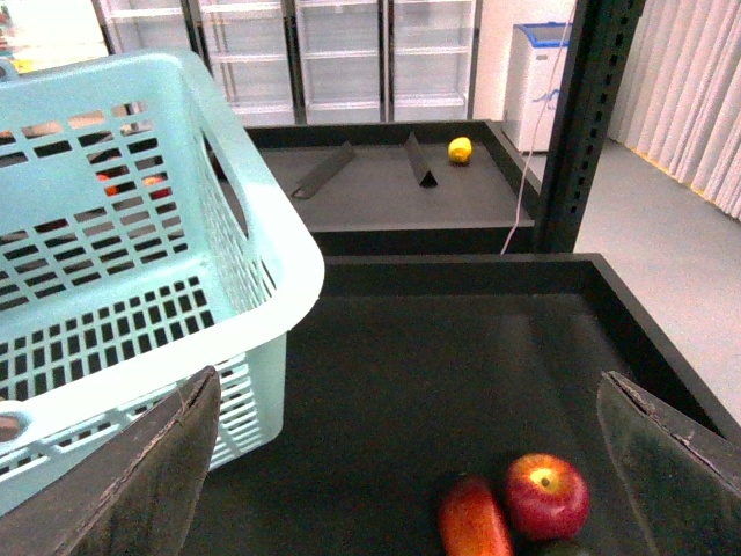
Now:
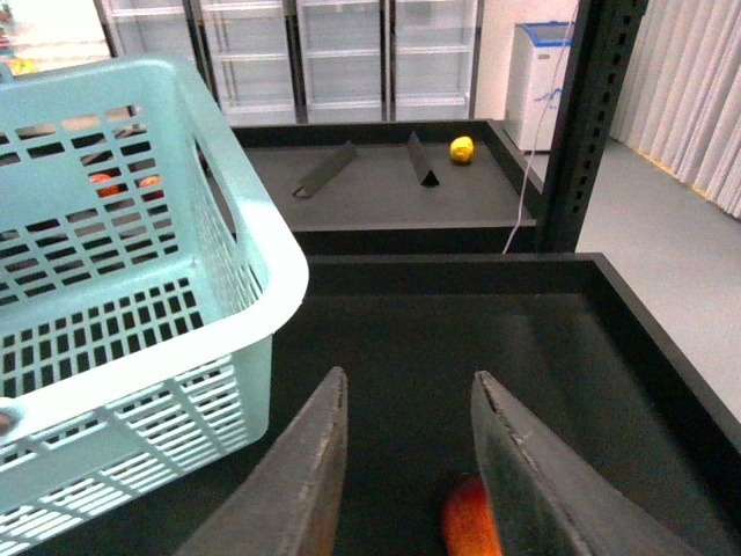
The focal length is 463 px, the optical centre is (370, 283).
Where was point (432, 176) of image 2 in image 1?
[430, 177]
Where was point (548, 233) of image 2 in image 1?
[546, 233]
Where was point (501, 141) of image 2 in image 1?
[500, 142]
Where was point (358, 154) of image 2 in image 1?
[356, 155]
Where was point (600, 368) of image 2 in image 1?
[598, 369]
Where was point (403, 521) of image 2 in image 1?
[402, 522]
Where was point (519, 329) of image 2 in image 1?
[517, 329]
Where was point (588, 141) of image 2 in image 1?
[586, 142]
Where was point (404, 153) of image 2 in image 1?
[403, 154]
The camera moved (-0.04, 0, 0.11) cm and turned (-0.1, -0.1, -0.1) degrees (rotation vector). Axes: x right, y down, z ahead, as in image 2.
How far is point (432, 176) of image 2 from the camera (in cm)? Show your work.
Match in image 1: (430, 177)
Lens distortion: small
With the camera's turn undone = (430, 177) rotated by (0.1, 0.1, 0.1) degrees = (431, 176)
Disparity in x = 431 − 432 = -1 px, too small to triangulate
Estimated depth ≈ 119.8 cm
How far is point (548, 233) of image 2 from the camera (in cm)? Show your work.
Match in image 1: (546, 233)
Lens distortion: small
With the camera's turn undone = (546, 233) rotated by (0.1, 0.1, 0.1) degrees = (547, 232)
Disparity in x = 547 − 548 = -1 px, too small to triangulate
Estimated depth ≈ 80.0 cm
